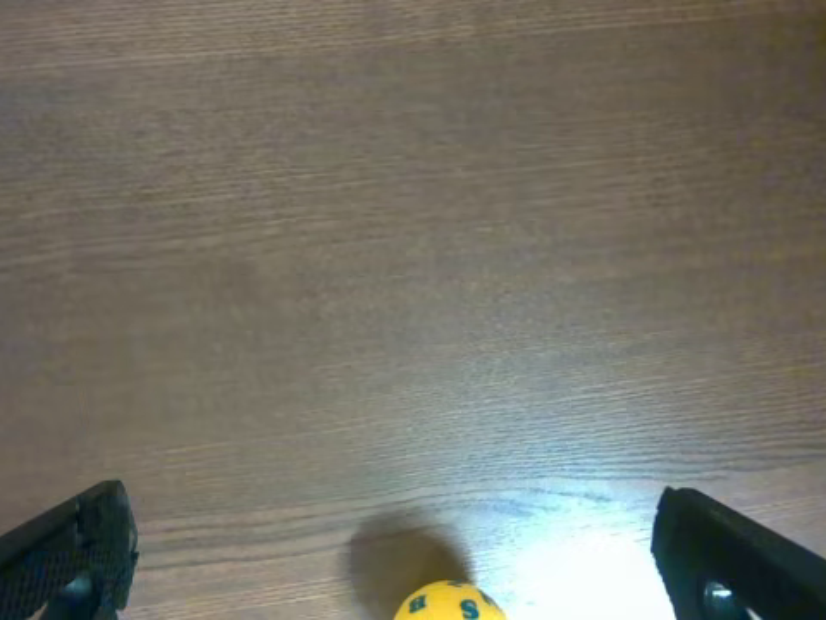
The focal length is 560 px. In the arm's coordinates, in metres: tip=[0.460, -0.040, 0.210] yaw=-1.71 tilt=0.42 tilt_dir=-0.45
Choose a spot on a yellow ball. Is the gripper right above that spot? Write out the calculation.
Yellow ball: at (458, 593)
Where the gripper would land: (350, 358)
Error right in the picture ≈ 0.054 m
Error up in the picture ≈ -0.120 m
Picture right, in the arm's axes = (cos(yaw), sin(yaw)) = (cos(-1.71), sin(-1.71)) = (-0.139, -0.990)
Picture up, in the arm's axes = (-sin(yaw), cos(yaw)) = (0.990, -0.139)
Move = error right * picture right + error up * picture up = 0.054 * (-0.139, -0.990) + (-0.120) * (0.990, -0.139) = (-0.126, -0.037) m
Target = tip + move = (0.460, -0.040) + (-0.126, -0.037) = (0.334, -0.077) m
Distance to move = sqrt((-0.126)^2 + (-0.037)^2) = 0.131 m
Lined up (within 0.02 m)? 0.131 >= 0.02, so no
